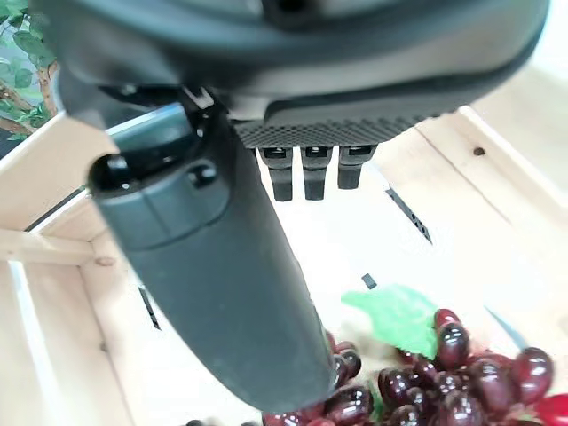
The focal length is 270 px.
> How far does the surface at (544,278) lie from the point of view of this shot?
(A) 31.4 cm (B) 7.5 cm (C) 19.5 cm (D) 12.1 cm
C
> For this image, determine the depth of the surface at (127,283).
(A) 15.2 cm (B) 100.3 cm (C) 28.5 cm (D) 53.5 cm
C
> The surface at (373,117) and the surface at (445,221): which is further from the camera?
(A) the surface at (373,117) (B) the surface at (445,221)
B
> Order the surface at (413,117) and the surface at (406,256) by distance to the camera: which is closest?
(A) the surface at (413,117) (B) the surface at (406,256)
A
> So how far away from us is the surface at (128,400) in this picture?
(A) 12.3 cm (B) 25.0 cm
B
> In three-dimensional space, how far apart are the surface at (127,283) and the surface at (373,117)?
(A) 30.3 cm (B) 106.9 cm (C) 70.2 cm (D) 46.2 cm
A
